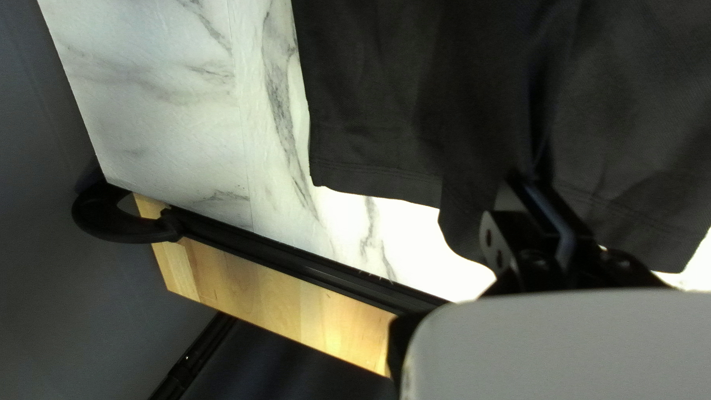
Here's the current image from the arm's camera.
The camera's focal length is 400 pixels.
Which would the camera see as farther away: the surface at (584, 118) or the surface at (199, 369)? The surface at (199, 369)
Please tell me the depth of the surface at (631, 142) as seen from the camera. 18.8 centimeters
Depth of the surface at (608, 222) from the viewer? 21.2 centimeters
